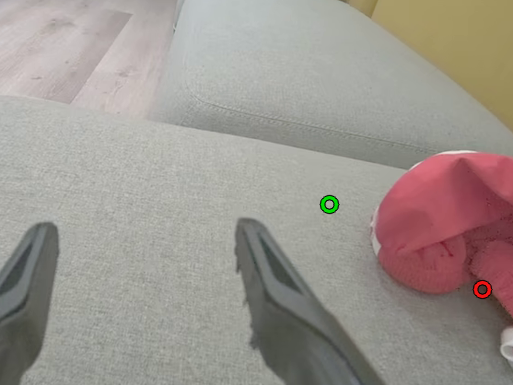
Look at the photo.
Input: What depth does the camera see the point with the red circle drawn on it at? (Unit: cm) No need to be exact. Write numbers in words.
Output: thirty-three centimetres
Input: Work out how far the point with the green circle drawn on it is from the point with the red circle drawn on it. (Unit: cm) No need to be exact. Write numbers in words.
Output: eleven centimetres
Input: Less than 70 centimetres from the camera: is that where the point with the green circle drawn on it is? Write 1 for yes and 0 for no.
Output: 1
